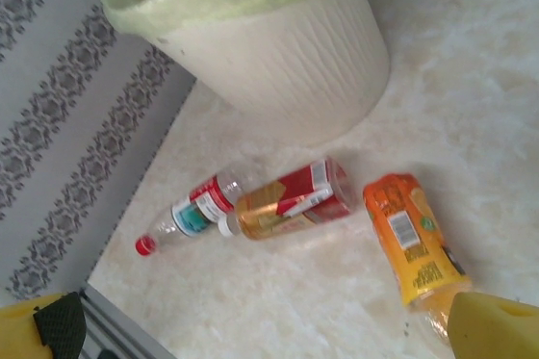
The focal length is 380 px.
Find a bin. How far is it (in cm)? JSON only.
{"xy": [283, 59], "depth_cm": 40.3}
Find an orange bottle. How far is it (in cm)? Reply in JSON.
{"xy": [408, 237], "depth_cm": 34.7}
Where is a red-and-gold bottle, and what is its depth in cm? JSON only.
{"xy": [293, 203], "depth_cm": 44.0}
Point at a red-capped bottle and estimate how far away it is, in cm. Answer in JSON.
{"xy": [192, 213], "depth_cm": 54.7}
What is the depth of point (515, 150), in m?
0.385
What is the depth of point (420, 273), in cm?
32.5
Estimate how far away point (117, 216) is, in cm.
81.7
